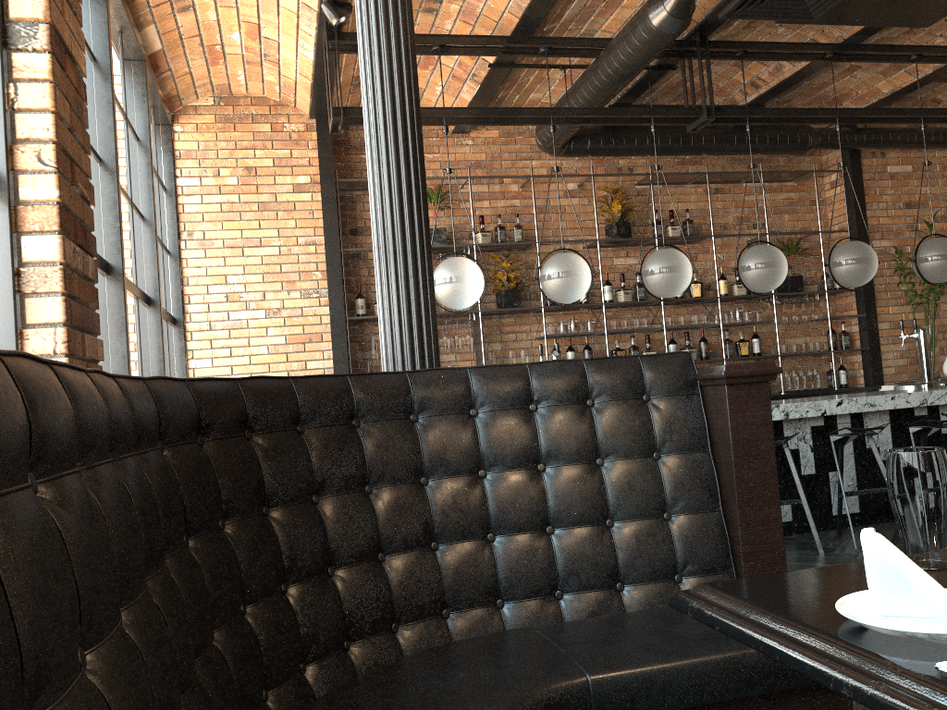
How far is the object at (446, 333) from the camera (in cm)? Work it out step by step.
Edges: (445, 319), (447, 350)
Physical size ≈ 26.9 cm
Size in the image = sqrt((447 - 445)^2 + (350 - 319)^2) = 31 px
Focal length ≈ 820 px
Distance from the camera = focal length * physical size / size in the image = 820 * 26.9 / 31 = 711.5 cm
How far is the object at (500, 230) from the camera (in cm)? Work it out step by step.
Edges: (498, 214), (500, 243)
Physical size ≈ 25.4 cm
Size in the image = sqrt((500 - 498)^2 + (243 - 214)^2) = 29 px
Distance from the camera = focal length * physical size / size in the image = 820 * 25.4 / 29 = 718.2 cm
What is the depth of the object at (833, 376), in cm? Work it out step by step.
Edges: (834, 364), (832, 390)
Physical size ≈ 24.2 cm
Size in the image = sqrt((834 - 832)^2 + (390 - 364)^2) = 26 px
Distance from the camera = focal length * physical size / size in the image = 820 * 24.2 / 26 = 763.2 cm
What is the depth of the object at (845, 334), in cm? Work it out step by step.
Edges: (845, 322), (845, 350)
Physical size ≈ 27.1 cm
Size in the image = 350 - 322 = 28 px
Distance from the camera = focal length * physical size / size in the image = 820 * 27.1 / 28 = 793.6 cm
